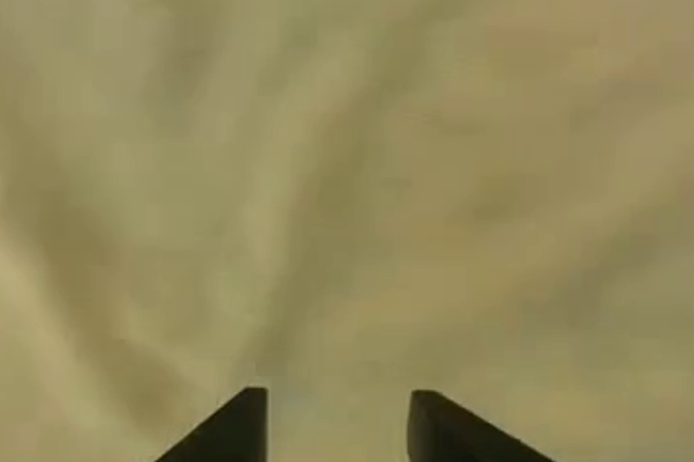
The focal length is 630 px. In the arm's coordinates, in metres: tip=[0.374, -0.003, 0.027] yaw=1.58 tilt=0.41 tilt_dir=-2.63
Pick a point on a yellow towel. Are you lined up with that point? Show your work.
Yellow towel: at (340, 178)
Where the gripper would land: (367, 399)
Error right in the image: about -0.006 m
Error up in the image: about 0.049 m
Image right, in the arm's axes = (cos(yaw), sin(yaw)) = (cos(1.58), sin(1.58)) = (-0.009, 1.000)
Image up, in the arm's axes = (-sin(yaw), cos(yaw)) = (-1.000, -0.009)
Move = error right * image right + error up * image up = -0.006 * (-0.009, 1.000) + 0.049 * (-1.000, -0.009) = (-0.049, -0.006) m
Goal = tip + move = (0.374, -0.003) + (-0.049, -0.006) = (0.325, -0.009) m
Distance to move = sqrt((-0.049)^2 + (-0.006)^2) = 0.049 m
Lined up (within 0.02 m)? 0.049 >= 0.02, so no
